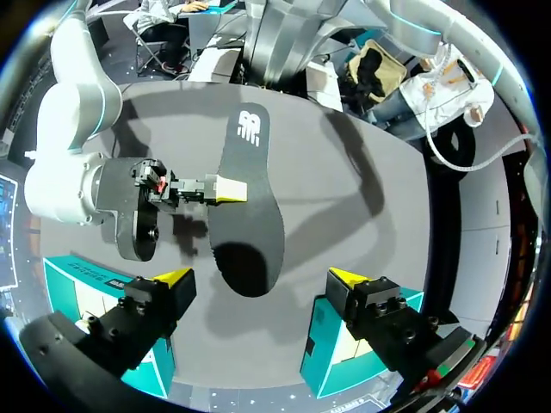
> Give me the difference in range between the point at x=242, y=360 and the insole at x=245, y=206, the first being farther.
165 millimetres
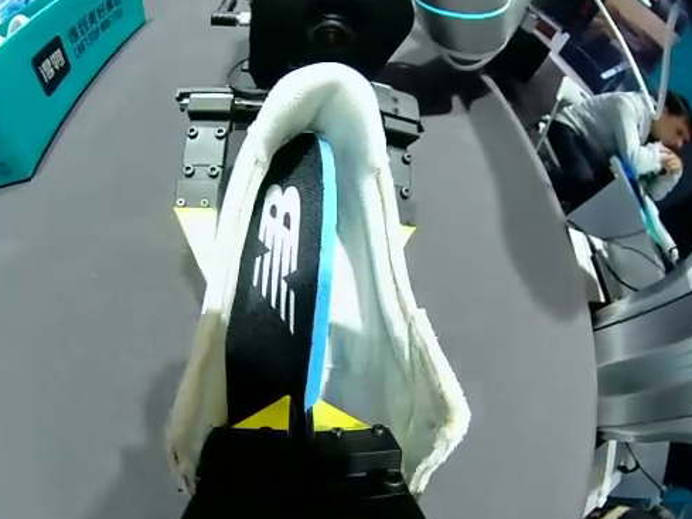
> Give me the difference in range between the point at x=535, y=429 and the point at x=364, y=149, the first being farther.
95 millimetres
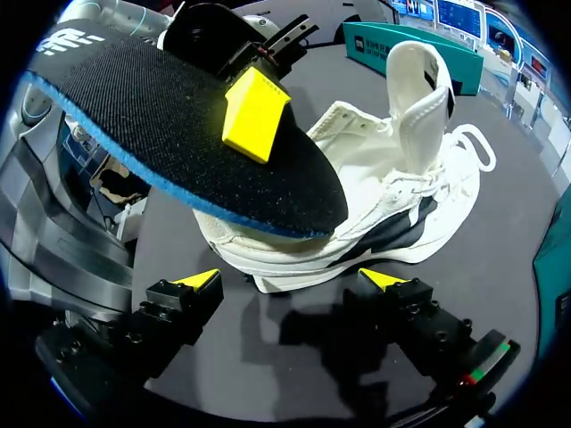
> Give me the difference in range between the point at x=333, y=86 and the point at x=373, y=240, the first being farther.
262 millimetres
